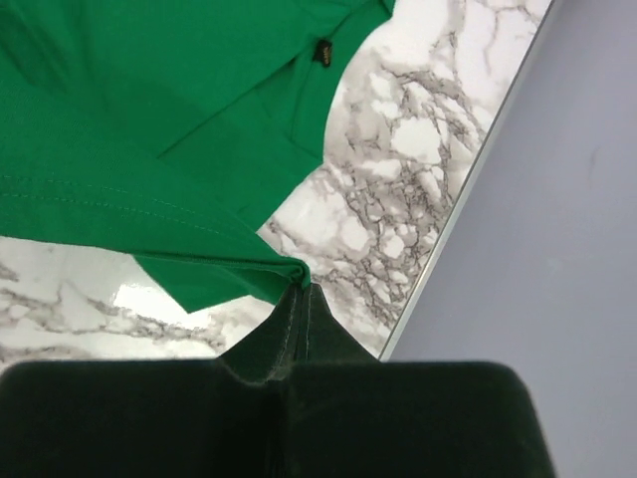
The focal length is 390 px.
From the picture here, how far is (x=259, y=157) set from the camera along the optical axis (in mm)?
287

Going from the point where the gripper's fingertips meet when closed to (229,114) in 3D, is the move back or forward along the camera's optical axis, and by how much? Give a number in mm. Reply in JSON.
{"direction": "forward", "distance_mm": 124}

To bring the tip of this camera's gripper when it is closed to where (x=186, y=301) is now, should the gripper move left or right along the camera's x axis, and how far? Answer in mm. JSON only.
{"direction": "left", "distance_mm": 91}

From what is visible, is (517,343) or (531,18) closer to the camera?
(517,343)

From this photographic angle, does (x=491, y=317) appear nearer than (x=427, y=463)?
No

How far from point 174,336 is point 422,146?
262 millimetres

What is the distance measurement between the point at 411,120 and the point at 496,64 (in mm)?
114

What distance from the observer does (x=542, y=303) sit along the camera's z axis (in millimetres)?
326

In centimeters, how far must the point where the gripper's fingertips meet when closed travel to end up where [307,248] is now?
17.5

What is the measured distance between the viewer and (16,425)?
0.031 m

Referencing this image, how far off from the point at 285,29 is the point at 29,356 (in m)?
0.279

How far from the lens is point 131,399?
0.032 metres

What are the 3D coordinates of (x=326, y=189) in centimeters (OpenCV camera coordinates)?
(0.5, -4.2, 32.0)

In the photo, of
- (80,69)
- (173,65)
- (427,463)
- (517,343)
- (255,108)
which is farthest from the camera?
(517,343)

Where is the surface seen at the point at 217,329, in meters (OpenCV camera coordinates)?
(-0.081, 0.068, 0.303)

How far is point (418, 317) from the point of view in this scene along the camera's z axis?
1.356 feet

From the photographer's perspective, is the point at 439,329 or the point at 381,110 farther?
the point at 439,329

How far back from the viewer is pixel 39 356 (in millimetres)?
253

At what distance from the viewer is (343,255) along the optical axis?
34.0cm

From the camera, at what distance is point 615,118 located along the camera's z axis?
339 millimetres

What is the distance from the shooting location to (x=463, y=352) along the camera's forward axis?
0.364 m

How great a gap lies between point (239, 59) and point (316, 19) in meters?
0.065

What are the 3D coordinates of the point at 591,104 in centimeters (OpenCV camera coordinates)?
(25.4, -12.9, 36.3)

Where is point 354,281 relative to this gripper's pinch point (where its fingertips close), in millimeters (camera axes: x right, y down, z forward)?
(36, 16, 202)

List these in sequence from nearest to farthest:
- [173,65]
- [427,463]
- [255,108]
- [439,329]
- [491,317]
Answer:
[427,463], [173,65], [255,108], [491,317], [439,329]

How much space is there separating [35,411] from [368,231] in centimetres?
32.2
